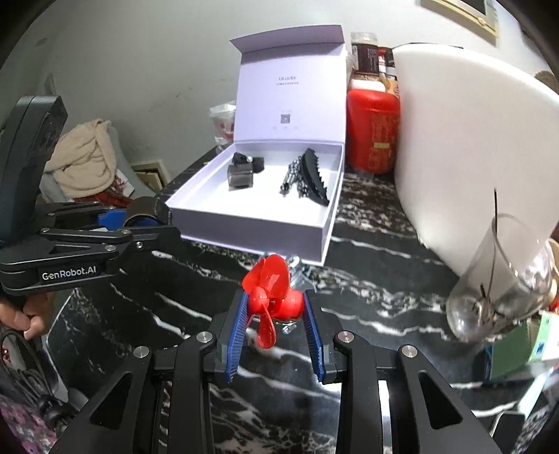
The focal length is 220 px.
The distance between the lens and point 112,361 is 17.0 cm.
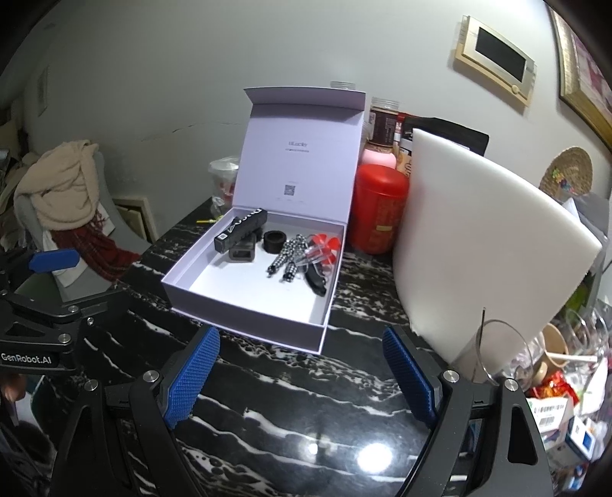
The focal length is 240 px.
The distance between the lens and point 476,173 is 18.2 cm.
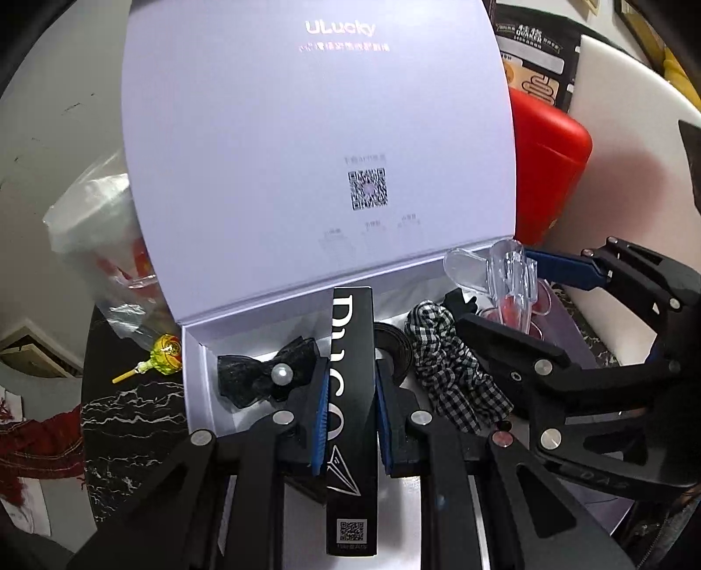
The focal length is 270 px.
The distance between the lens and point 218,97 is 8.3 cm.
